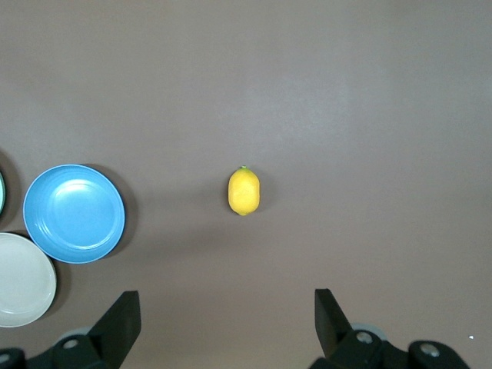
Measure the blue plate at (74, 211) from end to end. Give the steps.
Physical size ≈ 19.6 cm
Opposite edges: (24, 214), (124, 214)
Size in pixels = 124 - 24 = 100 px
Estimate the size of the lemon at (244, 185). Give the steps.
Physical size ≈ 9.2 cm
Opposite edges: (244, 166), (244, 215)
Size in pixels = 215 - 166 = 49 px
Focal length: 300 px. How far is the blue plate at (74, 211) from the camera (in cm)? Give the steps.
Depth = focal length × physical size / size in pixels = 300 × 19.6 / 100 = 58.8 cm
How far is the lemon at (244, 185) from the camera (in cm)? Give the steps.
Depth = focal length × physical size / size in pixels = 300 × 9.2 / 49 = 56.3 cm
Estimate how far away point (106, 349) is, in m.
0.11
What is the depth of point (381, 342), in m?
0.10
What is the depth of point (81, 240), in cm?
59.7
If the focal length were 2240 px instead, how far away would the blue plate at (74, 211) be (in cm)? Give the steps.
Depth = focal length × physical size / size in pixels = 2240 × 19.6 / 100 = 439.0 cm
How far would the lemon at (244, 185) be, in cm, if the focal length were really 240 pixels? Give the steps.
Depth = focal length × physical size / size in pixels = 240 × 9.2 / 49 = 45.1 cm
